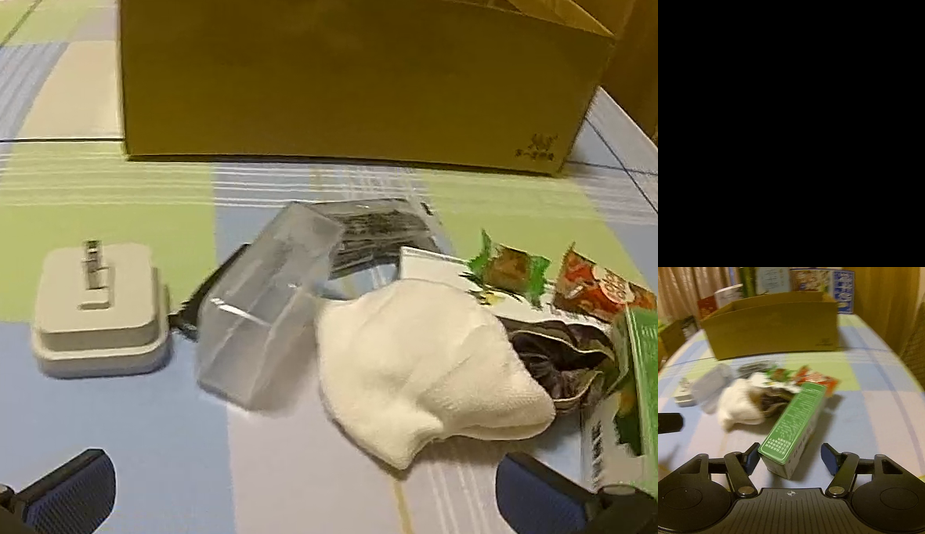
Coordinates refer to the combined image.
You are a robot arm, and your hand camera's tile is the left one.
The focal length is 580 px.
the point at column 585, row 146 camera depth (mm) = 509
the point at column 142, row 412 range from camera (mm) = 242
depth at the point at column 7, row 36 (mm) = 496
the point at column 311, row 226 distance from viewpoint (mm) = 267
range to the point at column 429, row 245 (mm) = 347
